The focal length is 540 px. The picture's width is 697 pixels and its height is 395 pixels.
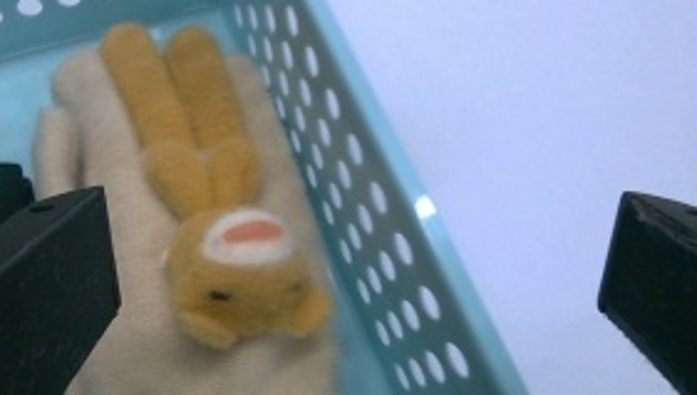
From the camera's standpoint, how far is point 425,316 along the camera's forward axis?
0.14 meters

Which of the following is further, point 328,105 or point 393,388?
point 393,388

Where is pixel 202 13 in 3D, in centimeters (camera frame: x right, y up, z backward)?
(-6.3, 7.9, -23.4)

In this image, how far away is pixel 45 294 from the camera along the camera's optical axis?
73 mm

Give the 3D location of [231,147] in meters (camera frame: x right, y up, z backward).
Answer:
(-0.037, 0.016, -0.171)

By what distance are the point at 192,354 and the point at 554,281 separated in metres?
0.15

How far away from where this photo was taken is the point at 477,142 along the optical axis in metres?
0.24

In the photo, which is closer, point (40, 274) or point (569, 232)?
point (40, 274)

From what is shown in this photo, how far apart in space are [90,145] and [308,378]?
101 millimetres

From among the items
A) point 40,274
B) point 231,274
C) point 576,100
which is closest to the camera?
point 40,274

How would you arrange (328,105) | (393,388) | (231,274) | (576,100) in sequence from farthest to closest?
(576,100), (393,388), (328,105), (231,274)

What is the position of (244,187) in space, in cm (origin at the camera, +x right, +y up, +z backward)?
(-3.2, 0.3, -16.3)

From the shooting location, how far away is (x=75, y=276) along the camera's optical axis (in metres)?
0.08

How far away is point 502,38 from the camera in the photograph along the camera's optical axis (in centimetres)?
26.1

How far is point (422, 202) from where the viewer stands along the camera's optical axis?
0.13 meters

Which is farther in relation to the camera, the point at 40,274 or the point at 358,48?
the point at 358,48

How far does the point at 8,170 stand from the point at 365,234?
0.395 ft

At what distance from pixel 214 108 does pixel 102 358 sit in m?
0.09

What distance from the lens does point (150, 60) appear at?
19.2 centimetres

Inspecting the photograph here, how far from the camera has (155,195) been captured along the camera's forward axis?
0.16 m

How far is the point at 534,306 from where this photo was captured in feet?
0.69

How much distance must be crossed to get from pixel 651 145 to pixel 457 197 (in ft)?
0.32

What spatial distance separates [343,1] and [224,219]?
0.15 metres
